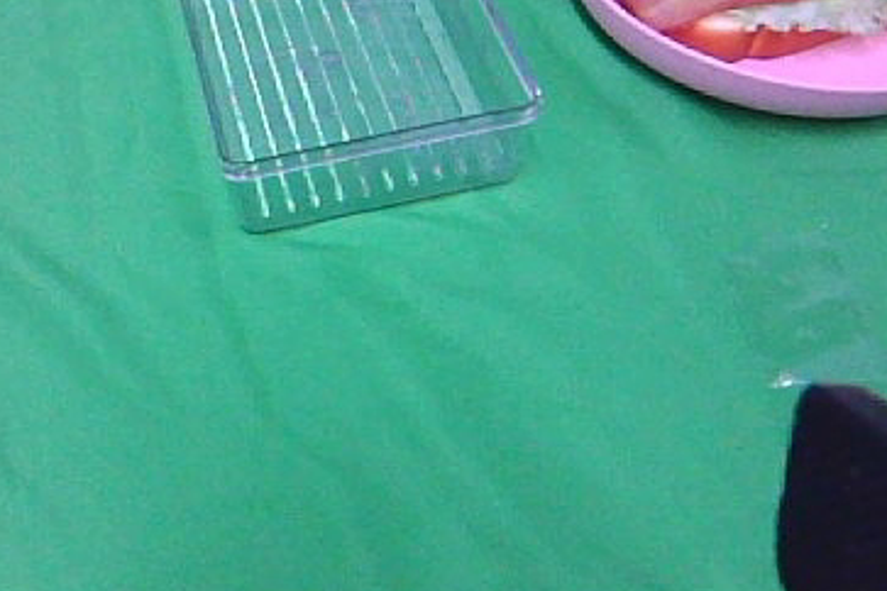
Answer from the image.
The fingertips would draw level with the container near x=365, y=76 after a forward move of 43.7 centimetres.
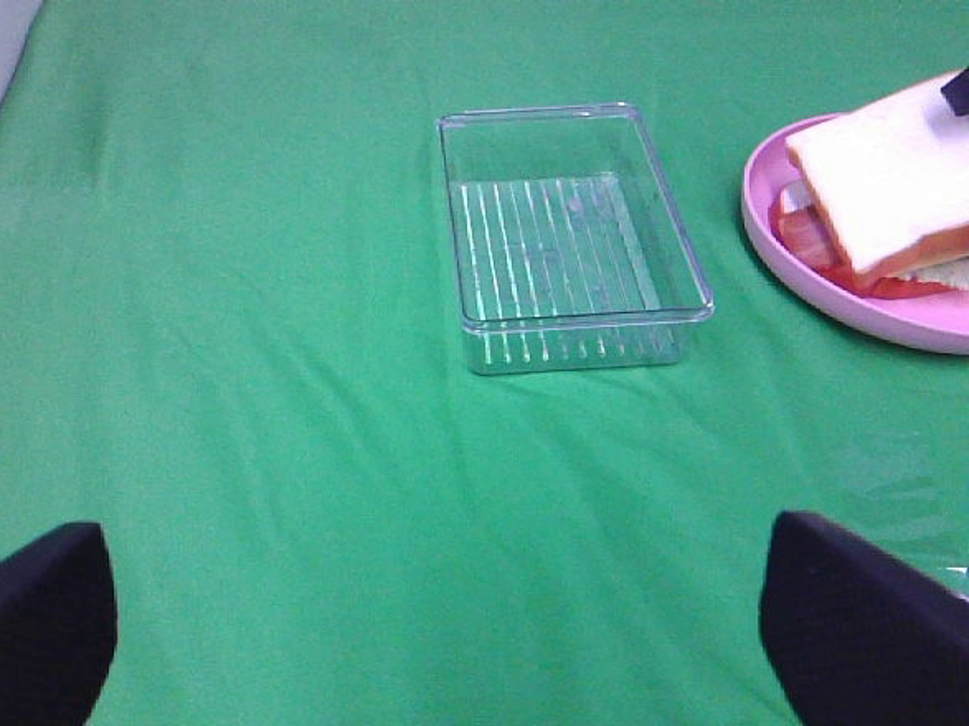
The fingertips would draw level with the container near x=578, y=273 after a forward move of 39.2 centimetres.
